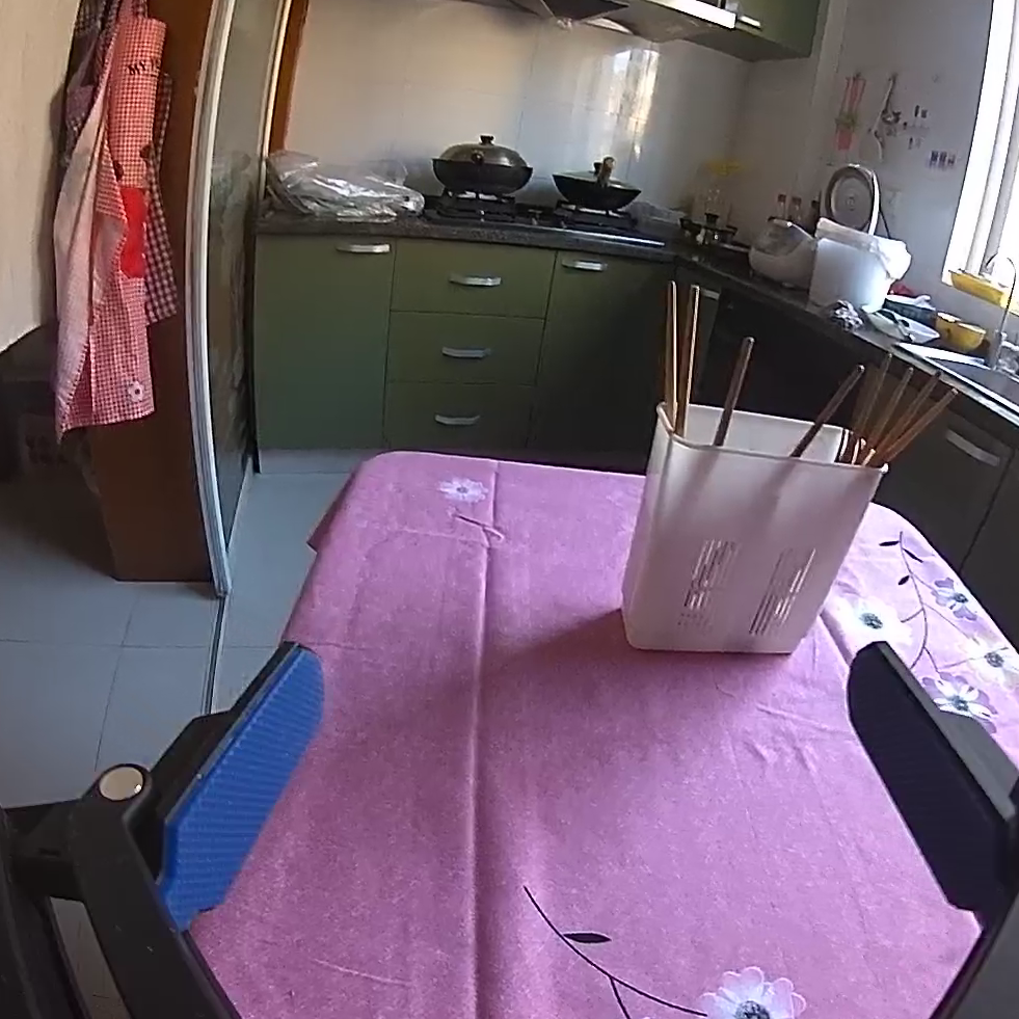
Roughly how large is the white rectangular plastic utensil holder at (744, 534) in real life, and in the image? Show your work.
Actual size ≈ 16.4 cm
Edge pixels: (728, 652), (775, 417)
Size in the image = √((775 − 728)² + (652 − 417)²) = 240 px
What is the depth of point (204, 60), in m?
0.808
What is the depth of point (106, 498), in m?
1.155
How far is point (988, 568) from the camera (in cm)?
94.2
